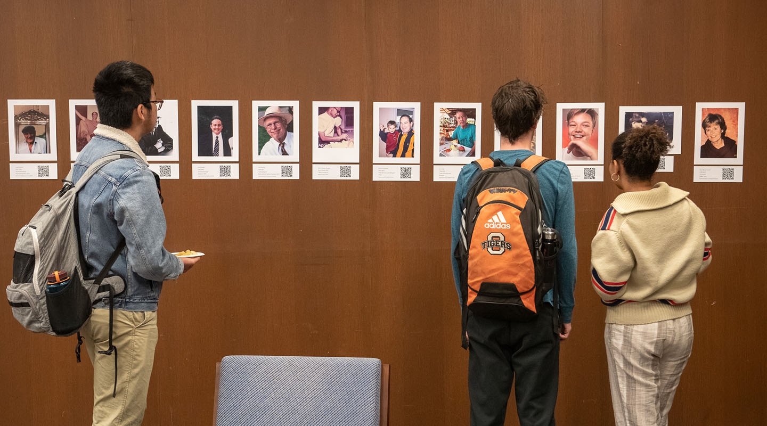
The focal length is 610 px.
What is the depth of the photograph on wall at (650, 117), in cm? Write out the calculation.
Edge pixels: (618, 130), (681, 130)
Real span ≈ 35.2 cm
Span in pixels = 681 - 618 = 63 px
Depth = focal length · real span / span in pixels = 610 · 35.2 / 63 = 340.8 cm
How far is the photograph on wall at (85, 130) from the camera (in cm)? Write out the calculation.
Edge pixels: (73, 99), (75, 160)
Real span ≈ 34.1 cm
Span in pixels = √((75 - 73)² + (160 - 99)²) = 61 px
Depth = focal length · real span / span in pixels = 610 · 34.1 / 61 = 341.0 cm
